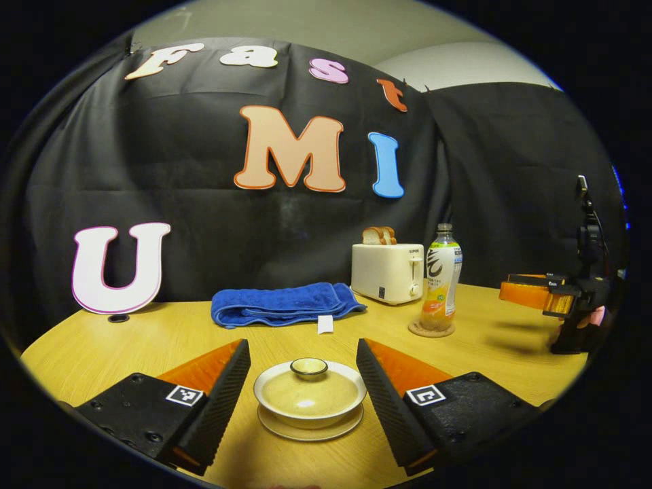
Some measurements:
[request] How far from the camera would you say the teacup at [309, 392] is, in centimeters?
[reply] 11.8cm.
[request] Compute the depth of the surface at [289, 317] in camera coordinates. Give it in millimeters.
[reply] The depth is 395mm.
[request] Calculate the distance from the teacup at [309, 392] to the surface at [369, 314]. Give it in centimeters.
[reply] Roughly 34.7cm in a straight line.
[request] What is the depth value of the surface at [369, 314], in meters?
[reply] About 0.445m from the camera.
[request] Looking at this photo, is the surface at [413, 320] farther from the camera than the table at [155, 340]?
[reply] yes
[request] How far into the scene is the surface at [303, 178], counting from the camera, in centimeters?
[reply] The surface at [303, 178] sits about 61.6cm away.
